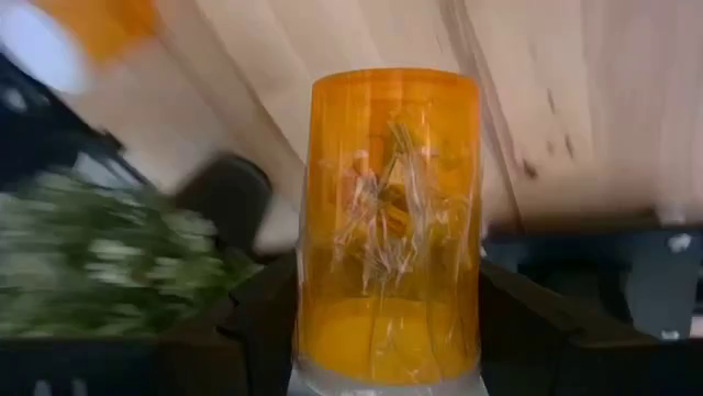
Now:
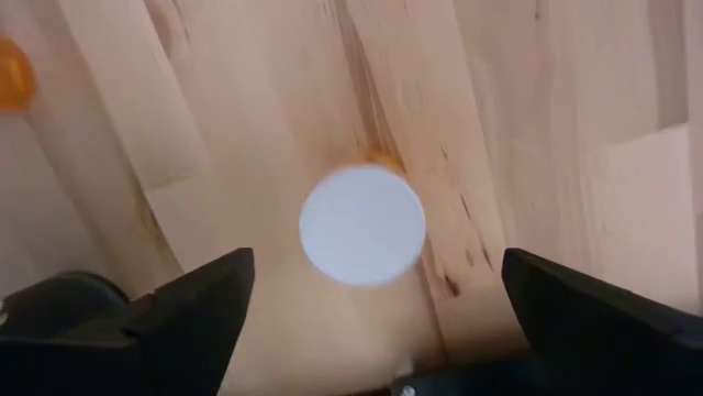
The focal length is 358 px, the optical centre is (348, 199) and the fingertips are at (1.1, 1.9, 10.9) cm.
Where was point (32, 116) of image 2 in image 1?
[163, 41]
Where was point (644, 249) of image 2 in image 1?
out of view
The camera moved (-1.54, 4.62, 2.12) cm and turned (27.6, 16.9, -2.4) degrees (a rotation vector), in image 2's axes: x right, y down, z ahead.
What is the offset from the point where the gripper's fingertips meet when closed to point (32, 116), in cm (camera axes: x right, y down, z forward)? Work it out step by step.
Same point in image 1: (163, 41)
Lens distortion: small
Without the rotation = (163, 41) rotated by (-27.6, -16.9, 2.4) degrees = (34, 200)
Shift in y = 200 - 116 = 84 px
Pixels from centre = 200 - 199 = 1 px
Depth = (focal length * move down - pixels from centre * move ahead) / shift = (358 * 4.62 - 1 * 2.12) / 84 = (1653.96 - 2.12) / 84 = 1651.84 / 84 = 19.7 cm
Right of the camera: about -17.7 cm
Down from the camera: about -4.7 cm
From the fingertips = (right, down, depth) - fingertips = (-17.7, -4.7, 19.7) - (1.1, 1.9, 10.9) = (-18.8, -6.6, 8.8) cm
Would closing now pinch that exact spot? no
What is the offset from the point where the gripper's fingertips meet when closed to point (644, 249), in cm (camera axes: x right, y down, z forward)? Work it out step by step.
Same point in image 1: out of view, so can't triangulate
Depth: about 18.8 cm
Right of the camera: about 15.8 cm
Down from the camera: about 2.6 cm
From the fingertips = (right, down, depth) - fingertips = (15.8, 2.6, 18.8) - (1.1, 1.9, 10.9) = (14.7, 0.7, 7.9) cm
Would closing now pinch that exact spot? no
